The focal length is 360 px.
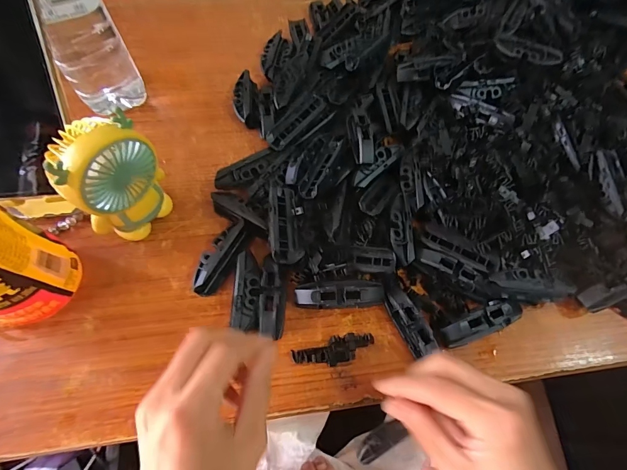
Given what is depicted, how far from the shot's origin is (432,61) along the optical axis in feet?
1.273

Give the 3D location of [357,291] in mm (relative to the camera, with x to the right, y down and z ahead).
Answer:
(36, 45, 289)

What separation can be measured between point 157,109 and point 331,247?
26.2 cm

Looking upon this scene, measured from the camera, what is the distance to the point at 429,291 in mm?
308

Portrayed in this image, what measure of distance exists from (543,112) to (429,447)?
12.30 inches

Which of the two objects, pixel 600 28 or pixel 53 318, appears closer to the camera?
pixel 53 318

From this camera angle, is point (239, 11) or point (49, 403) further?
point (239, 11)

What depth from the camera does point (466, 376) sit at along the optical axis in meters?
0.206

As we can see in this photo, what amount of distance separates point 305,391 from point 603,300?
25.2cm

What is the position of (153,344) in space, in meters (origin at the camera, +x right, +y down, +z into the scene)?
(-0.123, 0.085, 0.294)

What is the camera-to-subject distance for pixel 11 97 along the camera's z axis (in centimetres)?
29.2

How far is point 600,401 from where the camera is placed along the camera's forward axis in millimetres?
625

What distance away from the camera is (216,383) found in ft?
0.654

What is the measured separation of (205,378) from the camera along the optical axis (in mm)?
197

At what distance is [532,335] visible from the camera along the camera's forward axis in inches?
11.45

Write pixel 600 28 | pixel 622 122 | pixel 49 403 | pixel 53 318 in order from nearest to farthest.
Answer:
1. pixel 49 403
2. pixel 53 318
3. pixel 622 122
4. pixel 600 28

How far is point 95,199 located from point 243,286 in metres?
0.120

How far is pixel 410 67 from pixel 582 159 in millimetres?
196

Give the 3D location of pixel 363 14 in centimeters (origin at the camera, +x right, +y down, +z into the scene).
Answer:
(6.5, -28.1, 45.9)

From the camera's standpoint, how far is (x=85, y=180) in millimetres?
254

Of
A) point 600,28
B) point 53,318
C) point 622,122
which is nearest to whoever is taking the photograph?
point 53,318

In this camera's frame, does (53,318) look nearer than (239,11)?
Yes

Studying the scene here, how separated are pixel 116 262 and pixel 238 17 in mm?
347
